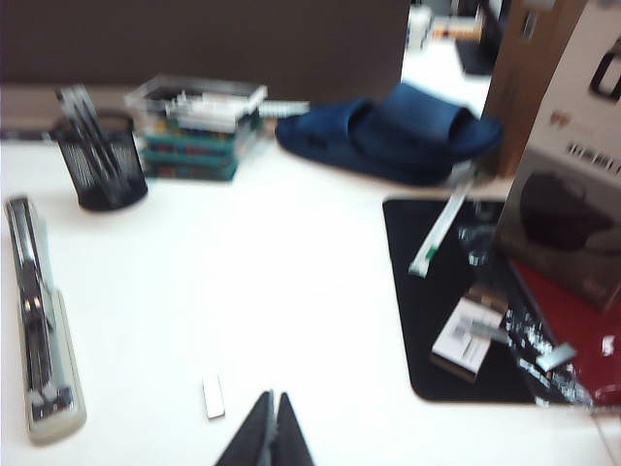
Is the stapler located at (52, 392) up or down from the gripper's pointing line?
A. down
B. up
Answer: A
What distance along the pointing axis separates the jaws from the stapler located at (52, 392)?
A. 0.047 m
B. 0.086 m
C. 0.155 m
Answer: C
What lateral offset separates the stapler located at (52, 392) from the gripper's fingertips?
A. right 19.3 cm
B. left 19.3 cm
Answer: B
